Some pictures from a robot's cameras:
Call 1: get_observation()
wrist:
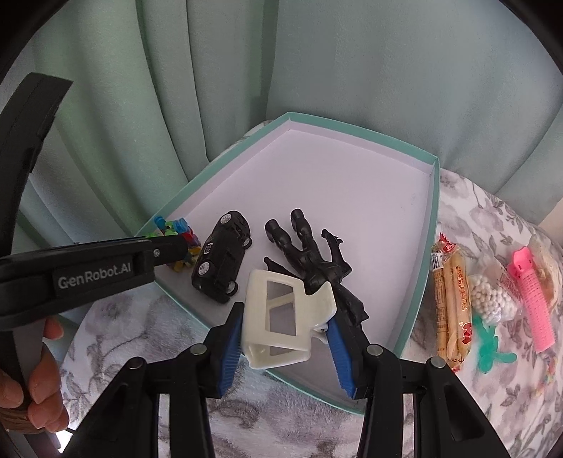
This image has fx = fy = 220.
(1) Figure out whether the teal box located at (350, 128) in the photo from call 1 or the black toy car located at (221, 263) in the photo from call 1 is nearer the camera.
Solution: The black toy car
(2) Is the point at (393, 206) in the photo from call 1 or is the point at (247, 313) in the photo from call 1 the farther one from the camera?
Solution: The point at (393, 206) in the photo from call 1
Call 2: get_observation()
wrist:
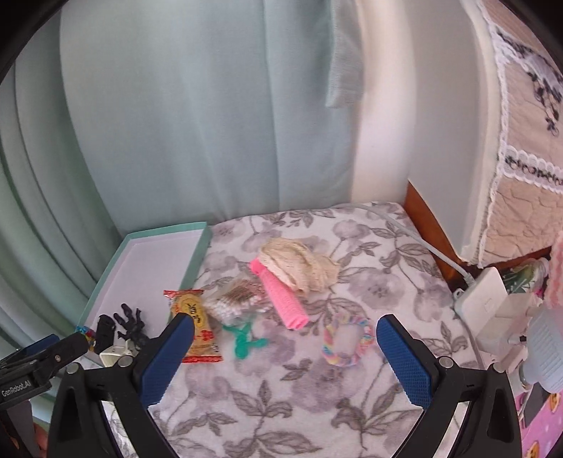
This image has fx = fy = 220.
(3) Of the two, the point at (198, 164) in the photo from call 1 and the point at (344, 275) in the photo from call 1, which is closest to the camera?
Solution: The point at (344, 275) in the photo from call 1
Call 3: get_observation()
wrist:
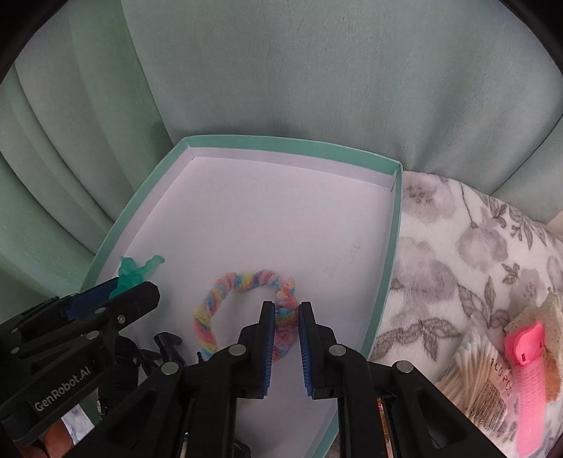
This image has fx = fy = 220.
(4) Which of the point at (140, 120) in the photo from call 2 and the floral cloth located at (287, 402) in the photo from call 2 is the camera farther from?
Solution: The point at (140, 120) in the photo from call 2
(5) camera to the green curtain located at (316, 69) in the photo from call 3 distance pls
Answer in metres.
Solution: 0.130 m
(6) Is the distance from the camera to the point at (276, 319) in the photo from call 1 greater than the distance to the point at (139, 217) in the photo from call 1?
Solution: No
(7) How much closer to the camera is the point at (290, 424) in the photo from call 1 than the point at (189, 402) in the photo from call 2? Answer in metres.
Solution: 0.076 m
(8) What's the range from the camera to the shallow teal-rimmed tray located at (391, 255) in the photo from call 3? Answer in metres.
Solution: 0.117 m
